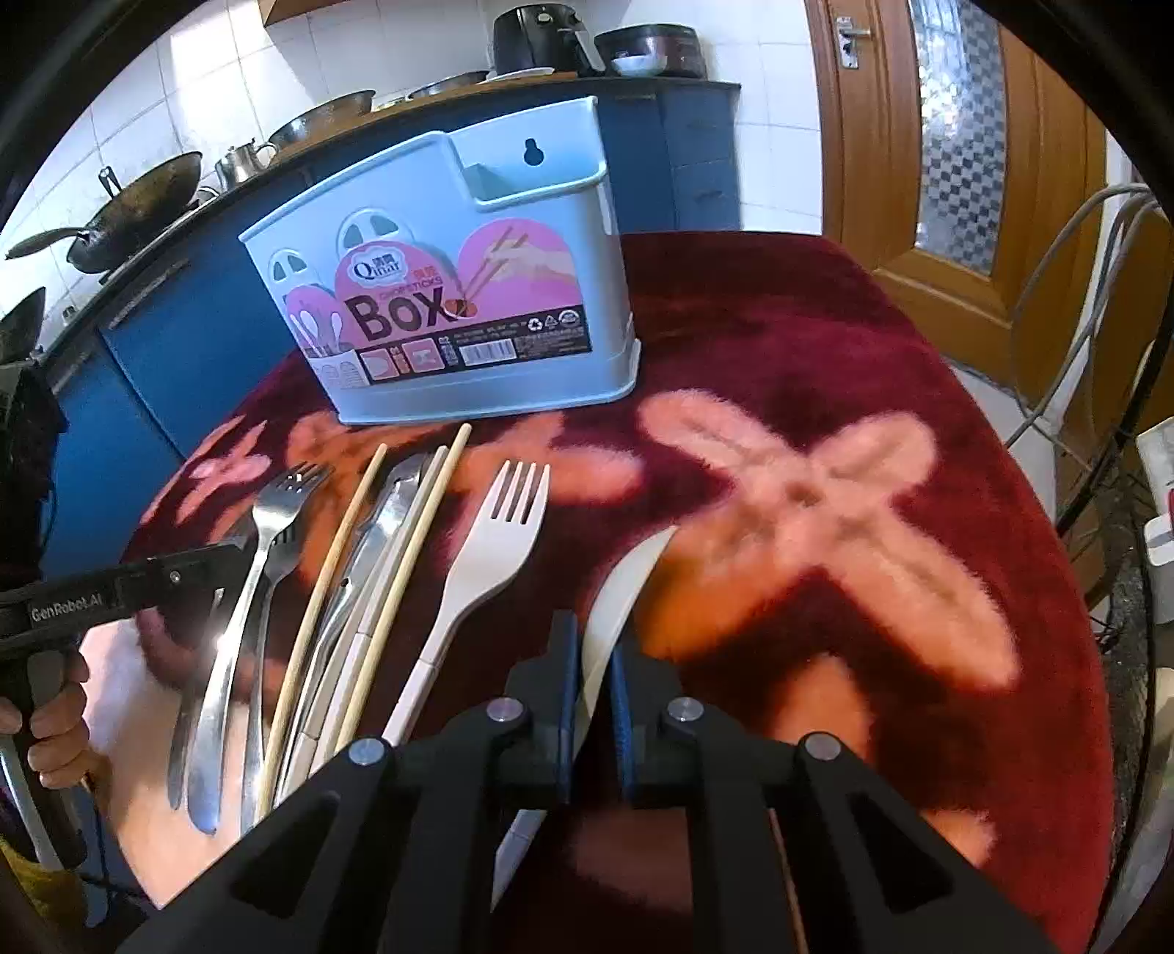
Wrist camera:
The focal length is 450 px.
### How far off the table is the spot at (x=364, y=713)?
0.0 inches

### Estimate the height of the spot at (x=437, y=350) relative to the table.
1.4 inches

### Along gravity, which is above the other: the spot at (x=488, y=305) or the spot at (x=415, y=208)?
The spot at (x=415, y=208)

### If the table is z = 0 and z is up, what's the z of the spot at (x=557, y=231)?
3.2 inches

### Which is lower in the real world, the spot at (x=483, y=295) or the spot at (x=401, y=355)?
The spot at (x=401, y=355)

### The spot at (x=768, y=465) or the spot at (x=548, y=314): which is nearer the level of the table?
The spot at (x=768, y=465)

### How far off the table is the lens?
4.5 inches

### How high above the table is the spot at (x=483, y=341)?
1.5 inches

